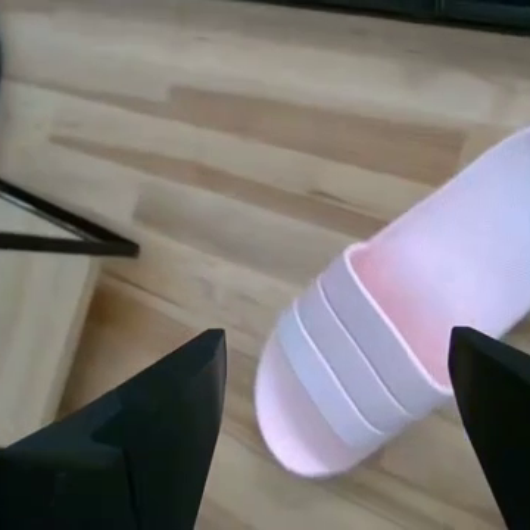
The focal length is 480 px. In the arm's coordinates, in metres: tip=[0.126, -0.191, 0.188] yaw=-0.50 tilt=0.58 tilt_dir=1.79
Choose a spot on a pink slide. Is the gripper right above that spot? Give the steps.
Pink slide: pixel (436, 302)
Going straight down, the gripper lands at: (442, 318)
Offset right in the picture ≈ -0.004 m
Offset up in the picture ≈ 0.009 m
Picture right, in the arm's axes = (cos(yaw), sin(yaw)) = (cos(-0.50), sin(-0.50)) = (0.878, -0.479)
Picture up, in the arm's axes = (-sin(yaw), cos(yaw)) = (0.479, 0.878)
Move = offset right · picture right + offset up · picture up = -0.004 · (0.878, -0.479) + 0.009 · (0.479, 0.878) = (0.001, 0.010) m
Goal = tip + move = (0.126, -0.191) + (0.001, 0.010) = (0.127, -0.181) m
Distance to move = √(0.001² + 0.010²) = 0.010 m
Lined up (within 0.02 m)? 0.010 < 0.02, so yes
